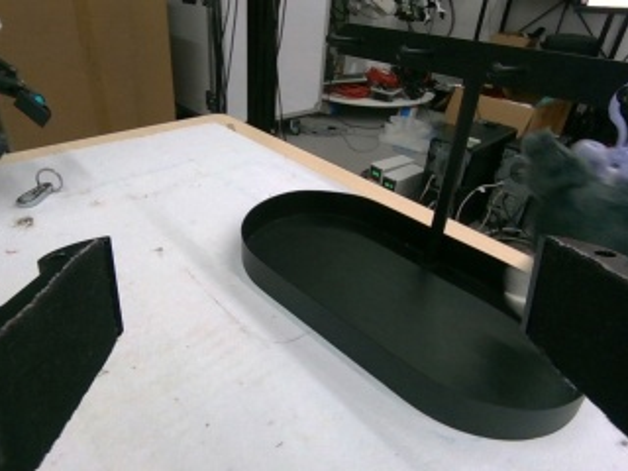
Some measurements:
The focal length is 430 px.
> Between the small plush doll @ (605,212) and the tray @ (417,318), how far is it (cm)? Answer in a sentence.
The distance is about 14.5 centimeters.
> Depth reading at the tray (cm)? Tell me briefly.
33.4 centimeters.
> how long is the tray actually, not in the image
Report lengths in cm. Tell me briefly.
Estimated 29.8 centimeters.
